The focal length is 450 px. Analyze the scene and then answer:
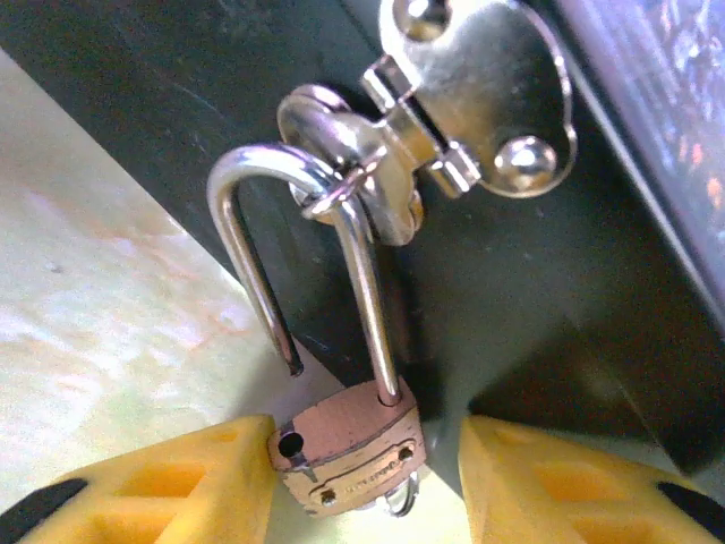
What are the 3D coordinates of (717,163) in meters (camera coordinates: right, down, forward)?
(0.039, -0.012, 0.048)

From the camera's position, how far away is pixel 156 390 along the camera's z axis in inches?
3.51

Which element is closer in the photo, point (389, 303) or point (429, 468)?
point (389, 303)

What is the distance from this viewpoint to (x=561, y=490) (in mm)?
71

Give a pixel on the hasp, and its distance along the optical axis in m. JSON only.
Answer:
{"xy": [453, 102], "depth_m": 0.050}

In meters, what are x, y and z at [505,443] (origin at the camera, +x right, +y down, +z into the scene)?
(0.025, 0.030, 0.077)

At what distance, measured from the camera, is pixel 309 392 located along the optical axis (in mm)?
109

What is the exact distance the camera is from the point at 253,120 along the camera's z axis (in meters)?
0.07

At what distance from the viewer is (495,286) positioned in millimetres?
66

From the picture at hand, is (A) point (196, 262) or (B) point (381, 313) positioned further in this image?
(A) point (196, 262)

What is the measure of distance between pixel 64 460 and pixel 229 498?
3.5cm

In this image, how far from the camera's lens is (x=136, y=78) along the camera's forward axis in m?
0.08

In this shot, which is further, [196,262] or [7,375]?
[196,262]

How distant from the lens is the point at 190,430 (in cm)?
9.2

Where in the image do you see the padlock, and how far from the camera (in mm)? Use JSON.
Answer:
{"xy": [346, 448], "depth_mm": 82}

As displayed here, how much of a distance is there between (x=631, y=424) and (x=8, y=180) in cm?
11.7

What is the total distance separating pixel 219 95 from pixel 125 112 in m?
0.03

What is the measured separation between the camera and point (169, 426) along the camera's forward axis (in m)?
0.09

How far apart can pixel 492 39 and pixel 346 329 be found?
0.214 ft
